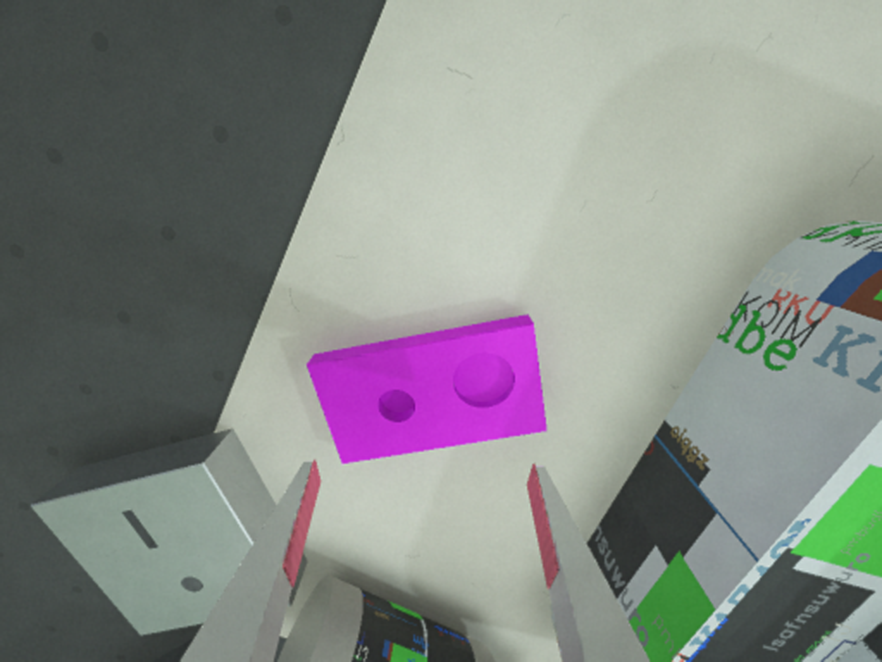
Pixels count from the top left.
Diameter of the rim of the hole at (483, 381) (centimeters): 2.2
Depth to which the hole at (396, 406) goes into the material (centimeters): 0.7
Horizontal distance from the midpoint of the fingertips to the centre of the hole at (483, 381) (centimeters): 2.3
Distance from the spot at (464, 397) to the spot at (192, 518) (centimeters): 11.1
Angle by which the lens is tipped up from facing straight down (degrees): 21
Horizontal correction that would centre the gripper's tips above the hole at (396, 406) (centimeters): 1.2
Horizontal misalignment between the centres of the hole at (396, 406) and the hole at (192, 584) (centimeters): 11.5
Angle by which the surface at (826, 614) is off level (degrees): 0
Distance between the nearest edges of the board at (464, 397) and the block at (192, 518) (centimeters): 4.0
